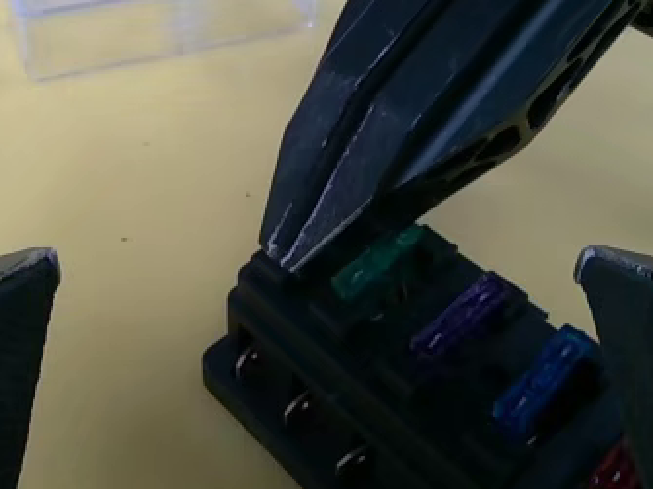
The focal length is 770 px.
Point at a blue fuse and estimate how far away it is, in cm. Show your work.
Position in the image: (521, 408)
Endpoints: (506, 431), (576, 330)
Size in pixels = √((576 - 506)² + (431 - 330)²) = 123 px
Real size ≈ 1.9 cm
Distance from the camera = focal length · real size / size in pixels = 770 · 1.9 / 123 = 11.9 cm
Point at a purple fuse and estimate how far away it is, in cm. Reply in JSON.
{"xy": [490, 293], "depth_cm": 12.3}
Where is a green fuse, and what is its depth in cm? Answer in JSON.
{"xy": [373, 263], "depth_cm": 12.5}
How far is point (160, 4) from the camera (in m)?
0.234
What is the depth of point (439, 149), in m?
0.105
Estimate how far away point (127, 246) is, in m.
0.170
